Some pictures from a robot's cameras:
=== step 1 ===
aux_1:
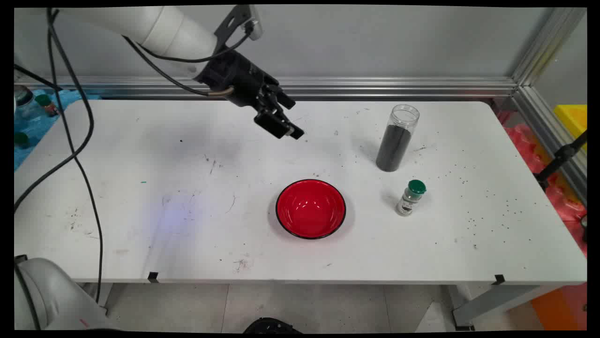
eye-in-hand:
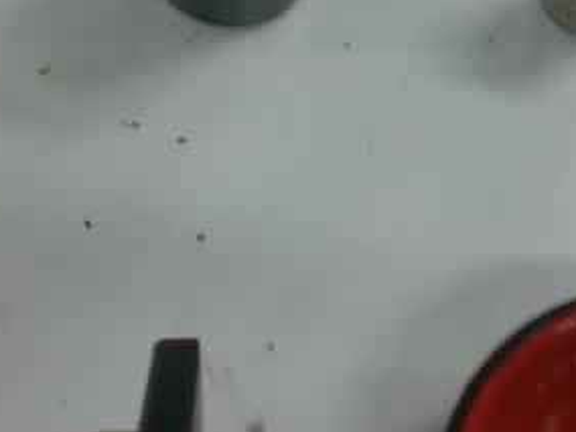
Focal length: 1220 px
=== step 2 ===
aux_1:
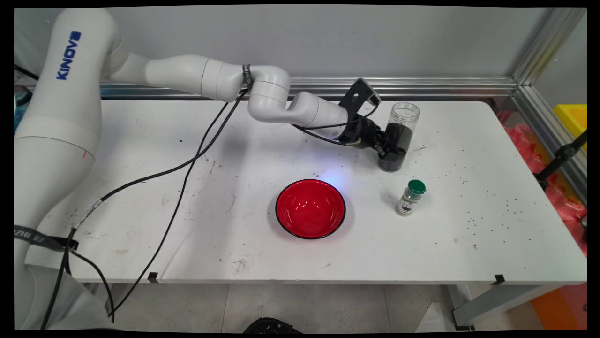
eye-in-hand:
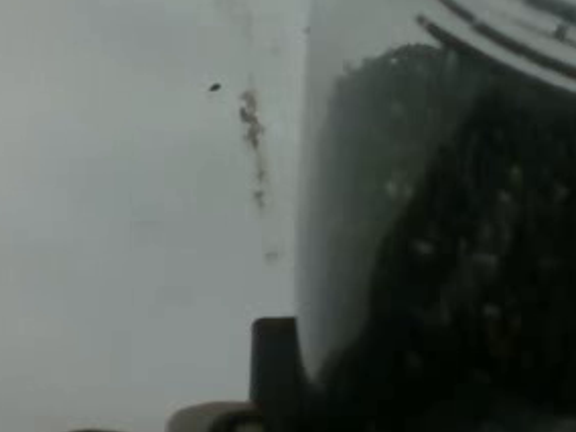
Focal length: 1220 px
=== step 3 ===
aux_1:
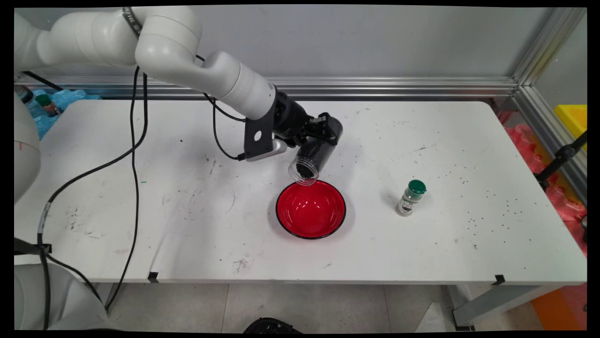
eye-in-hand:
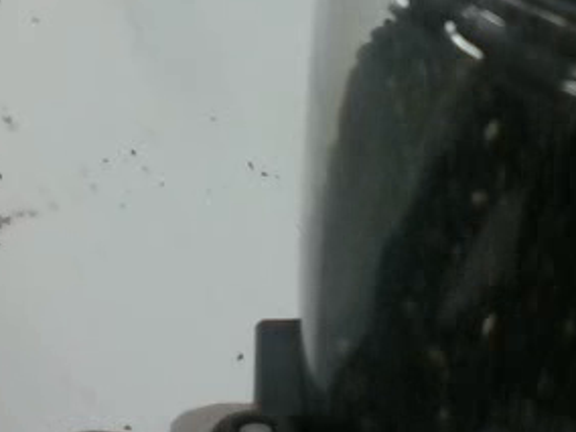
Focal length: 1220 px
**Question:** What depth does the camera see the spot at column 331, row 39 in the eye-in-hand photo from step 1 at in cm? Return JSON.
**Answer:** {"value_cm": 49.8}

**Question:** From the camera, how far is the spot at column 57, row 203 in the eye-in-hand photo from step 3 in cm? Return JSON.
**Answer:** {"value_cm": 47.4}

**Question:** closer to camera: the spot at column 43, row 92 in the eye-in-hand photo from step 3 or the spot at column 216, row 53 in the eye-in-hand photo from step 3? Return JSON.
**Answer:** {"value": "spot at column 216, row 53 in the eye-in-hand photo from step 3"}

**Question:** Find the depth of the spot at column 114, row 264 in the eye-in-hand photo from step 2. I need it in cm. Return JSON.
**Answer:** {"value_cm": 27.7}

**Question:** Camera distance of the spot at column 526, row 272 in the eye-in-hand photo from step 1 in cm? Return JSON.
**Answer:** {"value_cm": 45.6}

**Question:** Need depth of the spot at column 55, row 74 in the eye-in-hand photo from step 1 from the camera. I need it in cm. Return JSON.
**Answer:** {"value_cm": 48.4}

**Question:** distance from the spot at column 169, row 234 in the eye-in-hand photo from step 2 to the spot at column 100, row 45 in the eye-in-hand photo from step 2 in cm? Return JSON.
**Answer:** {"value_cm": 6.5}

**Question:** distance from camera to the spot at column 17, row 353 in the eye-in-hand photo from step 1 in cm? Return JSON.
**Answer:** {"value_cm": 43.3}

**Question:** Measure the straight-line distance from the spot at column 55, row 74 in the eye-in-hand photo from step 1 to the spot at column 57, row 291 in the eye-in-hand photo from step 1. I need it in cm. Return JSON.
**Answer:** {"value_cm": 9.4}

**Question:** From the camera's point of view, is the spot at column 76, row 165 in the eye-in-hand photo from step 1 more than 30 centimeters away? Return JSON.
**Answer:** {"value": true}

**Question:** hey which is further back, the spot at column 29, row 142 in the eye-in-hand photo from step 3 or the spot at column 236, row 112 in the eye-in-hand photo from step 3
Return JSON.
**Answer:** {"value": "spot at column 29, row 142 in the eye-in-hand photo from step 3"}

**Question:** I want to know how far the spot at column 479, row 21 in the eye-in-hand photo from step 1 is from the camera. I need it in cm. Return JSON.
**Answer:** {"value_cm": 50.6}

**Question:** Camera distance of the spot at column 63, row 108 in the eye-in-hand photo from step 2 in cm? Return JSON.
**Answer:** {"value_cm": 30.4}

